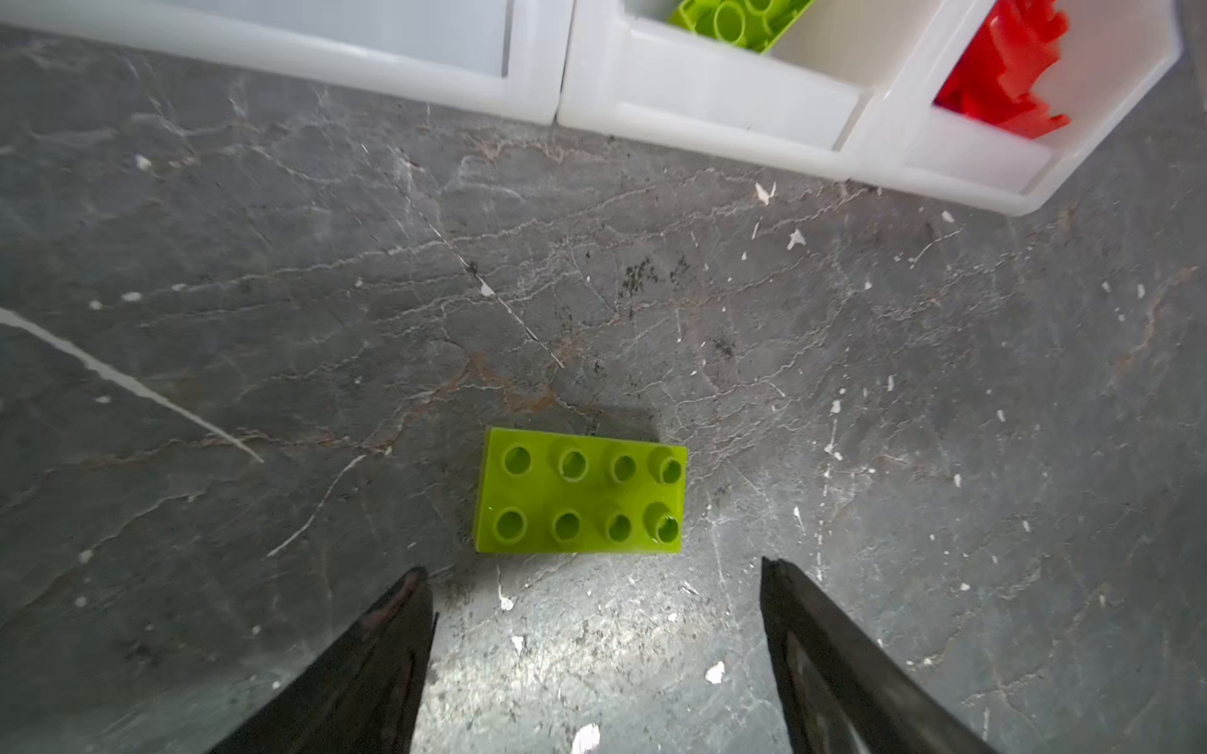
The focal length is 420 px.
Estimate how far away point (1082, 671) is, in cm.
23.1
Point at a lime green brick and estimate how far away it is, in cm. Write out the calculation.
Location: (572, 493)
Edge pixels: (480, 489), (683, 504)
Size in pixels = √((683 − 480)² + (504 − 489)²) = 204 px
Actual size ≈ 6.2 cm
Depth = focal length × actual size ÷ size in pixels = 420 × 6.2 ÷ 204 = 12.8 cm
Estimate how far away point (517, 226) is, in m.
0.147
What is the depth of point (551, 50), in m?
0.113
